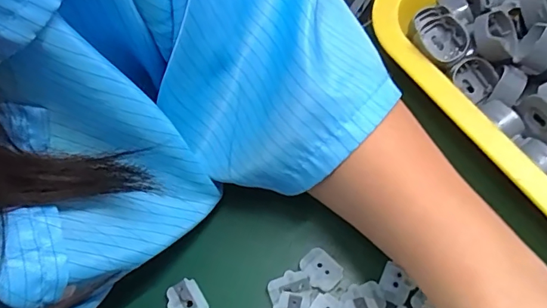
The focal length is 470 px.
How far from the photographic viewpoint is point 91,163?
0.19 metres

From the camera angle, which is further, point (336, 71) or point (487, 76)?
point (487, 76)

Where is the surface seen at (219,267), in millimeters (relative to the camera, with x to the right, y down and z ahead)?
(-28, 60, 246)

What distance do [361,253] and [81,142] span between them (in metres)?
0.15

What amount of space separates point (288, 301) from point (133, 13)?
0.15 meters

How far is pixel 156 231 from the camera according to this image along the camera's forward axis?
213mm

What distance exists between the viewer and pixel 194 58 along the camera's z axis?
0.21m

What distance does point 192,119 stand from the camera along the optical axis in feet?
0.78

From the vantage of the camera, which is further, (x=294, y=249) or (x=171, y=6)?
(x=294, y=249)

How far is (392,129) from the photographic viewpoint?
0.21 meters

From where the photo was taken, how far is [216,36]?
215mm

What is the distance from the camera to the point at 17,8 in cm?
14.7

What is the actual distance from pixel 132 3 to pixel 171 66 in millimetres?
31

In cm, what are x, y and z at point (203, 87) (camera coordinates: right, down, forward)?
(-3.4, -3.2, 22.9)

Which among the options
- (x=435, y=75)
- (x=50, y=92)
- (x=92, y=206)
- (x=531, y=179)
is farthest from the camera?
(x=435, y=75)

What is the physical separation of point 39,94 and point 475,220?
178 millimetres

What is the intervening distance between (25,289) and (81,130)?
0.07 metres

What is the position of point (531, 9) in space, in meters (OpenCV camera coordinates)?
(0.149, -0.084, 0.269)

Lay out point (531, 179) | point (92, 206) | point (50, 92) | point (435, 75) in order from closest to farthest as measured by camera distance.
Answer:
1. point (50, 92)
2. point (92, 206)
3. point (531, 179)
4. point (435, 75)

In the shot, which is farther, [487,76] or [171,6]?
[487,76]

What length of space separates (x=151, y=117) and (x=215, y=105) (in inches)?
1.86

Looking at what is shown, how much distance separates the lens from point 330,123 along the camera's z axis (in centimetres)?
20.7

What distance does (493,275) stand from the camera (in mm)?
171
